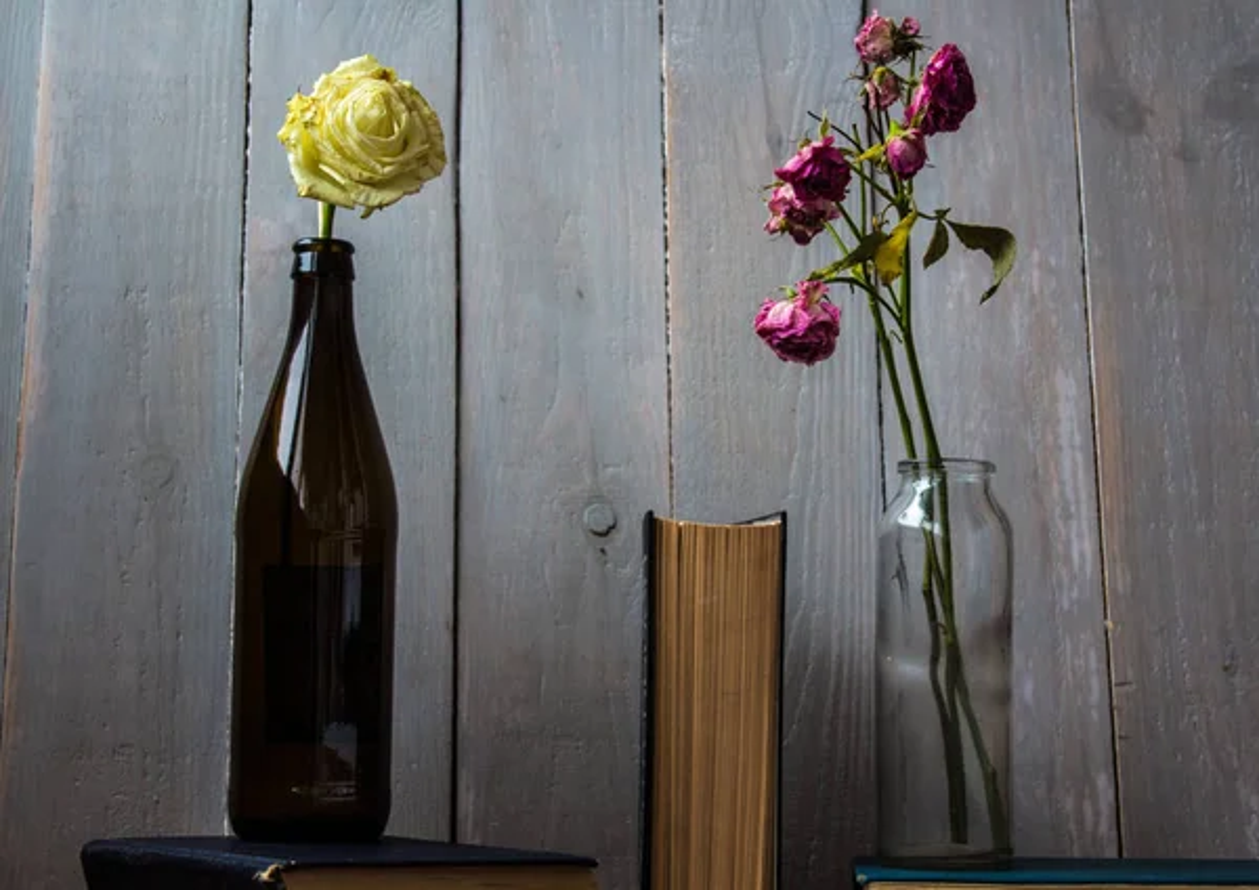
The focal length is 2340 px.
Edge to edge, how wide is the clear glass jar?
a. 3.7 centimeters
b. 2.3 centimeters
c. 5.8 centimeters
d. 9.1 centimeters

c.

Give me the width of the yellow rose @ (361, 137), please.
a. 13.0 centimeters
b. 42.2 centimeters
c. 23.4 centimeters
d. 7.2 centimeters

d.

How much is the width of the brown glass bottle?
a. 12.6 centimeters
b. 2.0 centimeters
c. 6.8 centimeters
d. 3.7 centimeters

c.

What length does the jar mouth @ (947, 467) have?
a. 2.2 centimeters
b. 4.4 centimeters

b.

I want to know how far the clear glass jar is from the camera.
a. 221.1 centimeters
b. 102.8 centimeters

b.

What is the length of the brown glass bottle at its widest or tallest, whichever is longer?
a. 56.8 centimeters
b. 5.5 centimeters
c. 11.9 centimeters
d. 26.1 centimeters

d.

